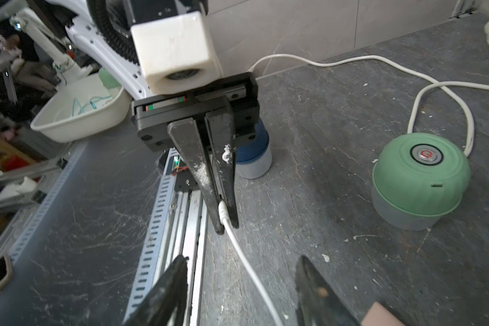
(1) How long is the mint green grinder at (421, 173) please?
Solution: 12.1 cm.
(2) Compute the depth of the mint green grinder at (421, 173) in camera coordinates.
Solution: Approximately 22.8 cm.
